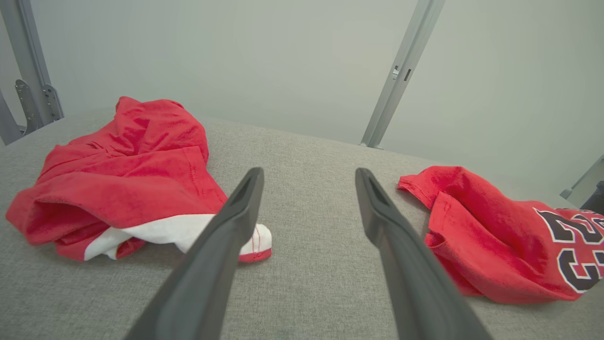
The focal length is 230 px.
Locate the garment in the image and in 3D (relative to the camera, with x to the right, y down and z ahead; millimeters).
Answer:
(495,246), at (219, 96, 252)

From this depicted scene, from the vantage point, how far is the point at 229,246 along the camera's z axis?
7.0 centimetres

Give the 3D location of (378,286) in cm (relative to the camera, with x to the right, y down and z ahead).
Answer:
(6.8, 11.2, 20.4)

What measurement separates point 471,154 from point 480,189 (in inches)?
27.54

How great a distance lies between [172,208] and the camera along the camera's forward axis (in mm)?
164

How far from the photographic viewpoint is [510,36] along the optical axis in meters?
0.637

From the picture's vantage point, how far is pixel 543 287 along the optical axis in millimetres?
196

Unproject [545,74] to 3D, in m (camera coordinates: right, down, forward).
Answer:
(0.781, -0.278, 0.701)

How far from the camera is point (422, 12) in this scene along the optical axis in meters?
0.596

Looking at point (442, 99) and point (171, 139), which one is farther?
point (442, 99)

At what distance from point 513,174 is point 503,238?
91.6 cm

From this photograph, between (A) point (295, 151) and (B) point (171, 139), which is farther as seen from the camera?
(A) point (295, 151)

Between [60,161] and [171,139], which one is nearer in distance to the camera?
[60,161]

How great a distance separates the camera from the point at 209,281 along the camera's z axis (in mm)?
59

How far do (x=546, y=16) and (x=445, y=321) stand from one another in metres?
0.979

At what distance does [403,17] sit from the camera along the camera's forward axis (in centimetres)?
59.6

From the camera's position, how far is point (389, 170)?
39.0 centimetres

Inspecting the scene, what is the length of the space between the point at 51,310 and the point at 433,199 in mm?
383
